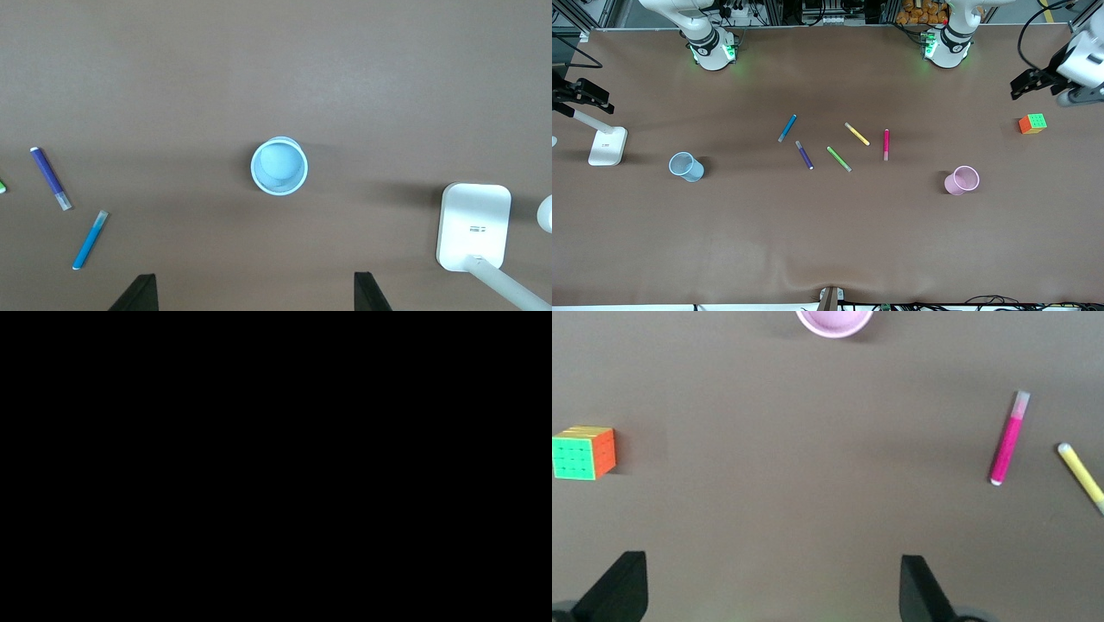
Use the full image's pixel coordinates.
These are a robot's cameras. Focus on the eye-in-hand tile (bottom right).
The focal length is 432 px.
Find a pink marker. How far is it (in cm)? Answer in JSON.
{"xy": [1009, 436], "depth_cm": 57.6}
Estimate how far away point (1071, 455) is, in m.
0.573
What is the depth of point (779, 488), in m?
0.631
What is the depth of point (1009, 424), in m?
0.577
